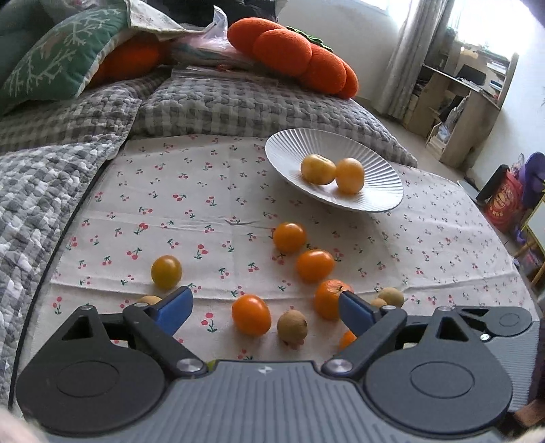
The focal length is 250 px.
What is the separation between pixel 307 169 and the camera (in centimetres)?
33.1

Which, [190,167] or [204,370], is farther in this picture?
[190,167]

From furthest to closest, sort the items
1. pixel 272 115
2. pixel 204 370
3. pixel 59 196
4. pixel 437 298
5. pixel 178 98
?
pixel 272 115, pixel 178 98, pixel 437 298, pixel 59 196, pixel 204 370

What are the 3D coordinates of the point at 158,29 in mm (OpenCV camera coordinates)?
(-242, -464, 400)

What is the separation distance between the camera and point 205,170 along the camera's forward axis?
0.353 m

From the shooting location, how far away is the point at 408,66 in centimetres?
167.2

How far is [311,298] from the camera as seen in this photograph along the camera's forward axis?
0.238 metres

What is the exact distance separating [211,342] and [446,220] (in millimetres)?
454

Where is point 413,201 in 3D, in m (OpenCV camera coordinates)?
(0.274, -0.059, 0.410)

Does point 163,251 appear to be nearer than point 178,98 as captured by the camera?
Yes

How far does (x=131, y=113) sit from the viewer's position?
0.347 m

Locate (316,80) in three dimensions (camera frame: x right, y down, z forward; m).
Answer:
(0.117, -0.342, 0.485)

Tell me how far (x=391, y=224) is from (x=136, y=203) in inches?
13.97

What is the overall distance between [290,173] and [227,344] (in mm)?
233

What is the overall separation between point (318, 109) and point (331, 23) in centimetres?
208.6

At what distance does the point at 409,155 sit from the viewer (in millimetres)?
506

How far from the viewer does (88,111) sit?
32.1cm

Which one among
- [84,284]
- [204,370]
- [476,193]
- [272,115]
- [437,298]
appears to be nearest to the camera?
[204,370]

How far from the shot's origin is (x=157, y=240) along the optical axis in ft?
0.834

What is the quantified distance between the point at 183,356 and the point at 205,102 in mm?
432

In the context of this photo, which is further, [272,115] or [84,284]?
[272,115]

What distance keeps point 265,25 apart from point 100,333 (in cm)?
63.2

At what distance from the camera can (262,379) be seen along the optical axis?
0.053 m
